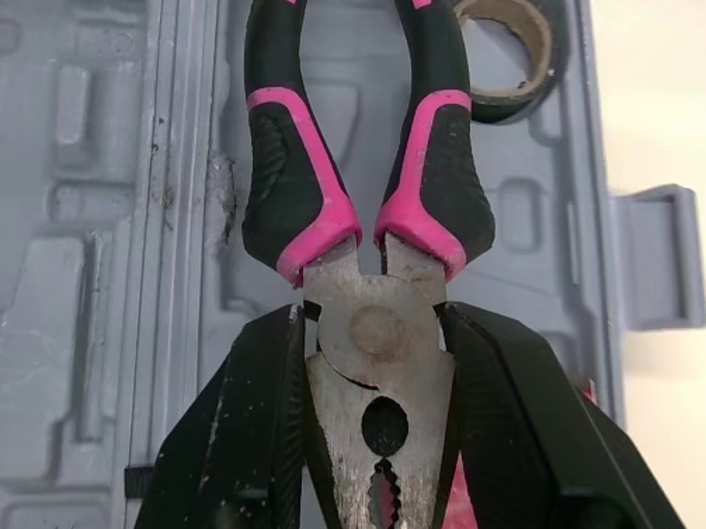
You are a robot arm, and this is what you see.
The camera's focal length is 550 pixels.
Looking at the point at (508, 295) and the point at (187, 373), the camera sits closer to the point at (187, 373).
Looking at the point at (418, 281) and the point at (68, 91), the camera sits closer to the point at (418, 281).
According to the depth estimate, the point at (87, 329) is 14.0 centimeters from the camera.
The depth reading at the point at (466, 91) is 12.1 centimeters.
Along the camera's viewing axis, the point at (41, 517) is 13.5 centimeters out.
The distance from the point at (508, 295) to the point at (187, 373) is 9.5 centimeters.
